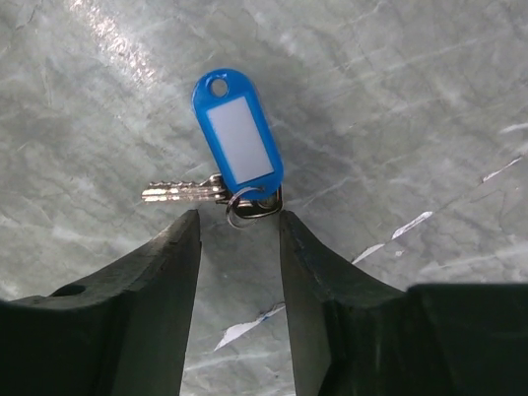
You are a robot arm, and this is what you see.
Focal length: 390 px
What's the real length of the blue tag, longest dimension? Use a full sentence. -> The physical length of the blue tag comes to roughly 1.9 inches.
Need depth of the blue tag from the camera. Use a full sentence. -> The blue tag sits 5.2 inches from the camera.
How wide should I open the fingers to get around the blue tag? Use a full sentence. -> The span of the blue tag from edge to edge is 0.9 inches.
